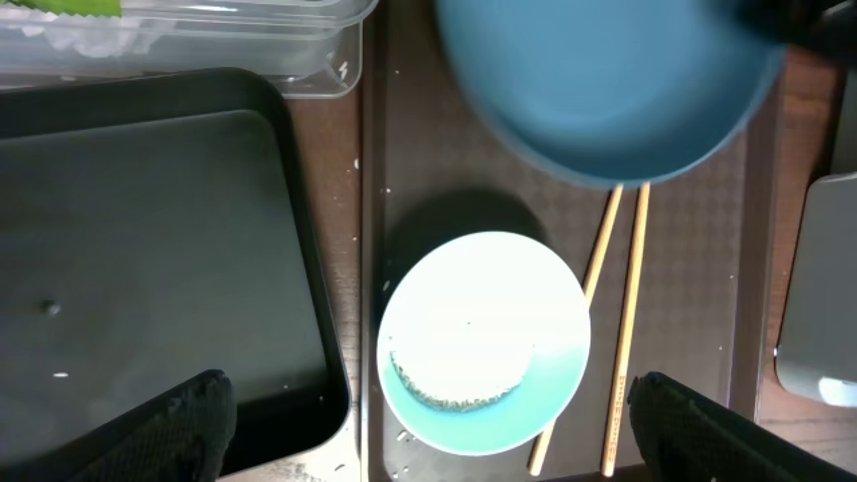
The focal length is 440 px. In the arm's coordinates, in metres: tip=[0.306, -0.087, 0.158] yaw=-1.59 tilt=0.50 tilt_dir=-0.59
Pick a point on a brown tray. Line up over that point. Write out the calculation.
Brown tray: at (450, 186)
Spot straight below the gripper: (349, 287)
Offset right in the image: about 0.061 m
Offset up in the image: about 0.060 m
Image right, in the arm's axes = (cos(yaw), sin(yaw)) = (cos(-1.59), sin(-1.59)) = (-0.019, -1.000)
Image up, in the arm's axes = (-sin(yaw), cos(yaw)) = (1.000, -0.019)
Move = offset right * image right + offset up * image up = 0.061 * (-0.019, -1.000) + 0.060 * (1.000, -0.019) = (0.059, -0.062) m
Target = tip + move = (0.306, -0.087) + (0.059, -0.062) = (0.365, -0.149) m
Distance to move = sqrt(0.059^2 + (-0.062)^2) = 0.086 m
Already lined up (within 0.02 m)? 0.086 >= 0.02, so no
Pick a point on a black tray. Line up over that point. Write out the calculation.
Black tray: at (156, 236)
Spot straight below the gripper: (349, 287)
Offset right in the image: about -0.100 m
Offset up in the image: about 0.030 m
Image right, in the arm's axes = (cos(yaw), sin(yaw)) = (cos(-1.59), sin(-1.59)) = (-0.019, -1.000)
Image up, in the arm's axes = (-sin(yaw), cos(yaw)) = (1.000, -0.019)
Move = offset right * image right + offset up * image up = -0.100 * (-0.019, -1.000) + 0.030 * (1.000, -0.019) = (0.032, 0.099) m
Target = tip + move = (0.306, -0.087) + (0.032, 0.099) = (0.338, 0.012) m
Distance to move = sqrt(0.032^2 + 0.099^2) = 0.104 m
Already lined up (within 0.02 m)? 0.104 >= 0.02, so no
